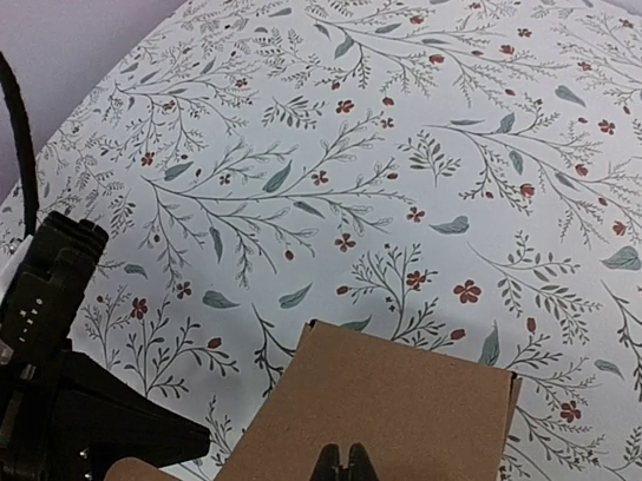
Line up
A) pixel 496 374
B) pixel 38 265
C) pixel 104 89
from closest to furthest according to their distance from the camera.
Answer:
1. pixel 38 265
2. pixel 496 374
3. pixel 104 89

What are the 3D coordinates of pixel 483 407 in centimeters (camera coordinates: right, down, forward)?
(6.8, 7.1, 15.1)

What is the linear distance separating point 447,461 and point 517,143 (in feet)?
0.832

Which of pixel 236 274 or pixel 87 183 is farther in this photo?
pixel 87 183

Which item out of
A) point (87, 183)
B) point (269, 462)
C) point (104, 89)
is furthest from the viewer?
point (104, 89)

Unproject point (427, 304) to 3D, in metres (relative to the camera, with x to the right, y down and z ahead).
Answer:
(0.070, 0.042, 0.255)

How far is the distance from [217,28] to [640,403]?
0.593 meters

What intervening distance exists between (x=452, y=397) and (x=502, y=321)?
10.2 centimetres

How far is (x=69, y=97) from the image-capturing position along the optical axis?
51.3 centimetres

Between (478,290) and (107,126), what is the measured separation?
45.1cm

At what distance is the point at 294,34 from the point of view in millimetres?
424

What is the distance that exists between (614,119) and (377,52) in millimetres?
238

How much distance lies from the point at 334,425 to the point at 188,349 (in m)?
0.172

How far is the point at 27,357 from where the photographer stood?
0.113m

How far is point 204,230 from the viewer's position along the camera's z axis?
1.074ft

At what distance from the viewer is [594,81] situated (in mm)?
300

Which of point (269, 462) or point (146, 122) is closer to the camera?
point (269, 462)

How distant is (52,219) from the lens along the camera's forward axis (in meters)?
0.113

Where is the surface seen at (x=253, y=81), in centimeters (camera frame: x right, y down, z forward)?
(-7.2, -16.7, 40.0)

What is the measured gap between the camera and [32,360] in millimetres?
114

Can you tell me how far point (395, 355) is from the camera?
0.585ft

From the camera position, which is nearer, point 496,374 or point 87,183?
point 496,374

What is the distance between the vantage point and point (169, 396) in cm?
27.0
